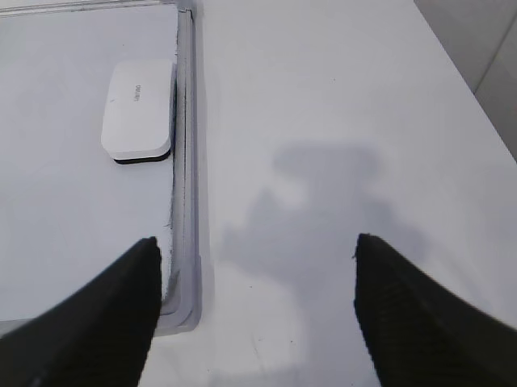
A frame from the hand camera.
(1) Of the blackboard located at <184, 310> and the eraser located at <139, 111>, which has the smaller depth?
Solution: The blackboard
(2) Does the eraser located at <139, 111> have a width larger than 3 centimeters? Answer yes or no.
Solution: Yes
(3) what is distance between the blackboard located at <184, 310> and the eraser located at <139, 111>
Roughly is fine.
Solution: Around 8 inches
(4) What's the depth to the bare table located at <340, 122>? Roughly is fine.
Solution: Around 17 inches
